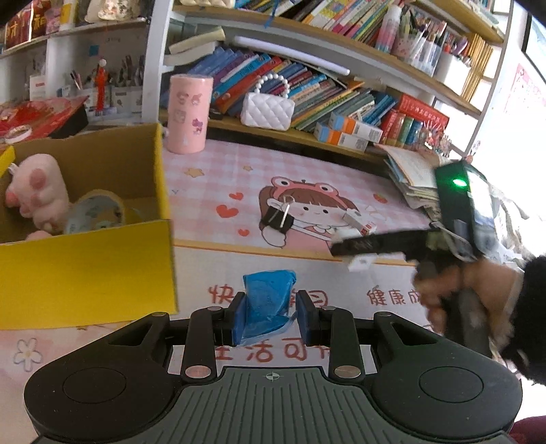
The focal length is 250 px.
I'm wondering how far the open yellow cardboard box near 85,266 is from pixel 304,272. ~24.6 cm
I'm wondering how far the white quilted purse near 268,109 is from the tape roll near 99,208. ~46.7 cm
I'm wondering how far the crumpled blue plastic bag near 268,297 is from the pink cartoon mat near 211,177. ~34.5 cm
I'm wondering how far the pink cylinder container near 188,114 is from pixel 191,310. ~37.3 cm
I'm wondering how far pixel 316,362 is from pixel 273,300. ~13.1 cm
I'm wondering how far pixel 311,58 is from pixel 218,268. ~55.3 cm
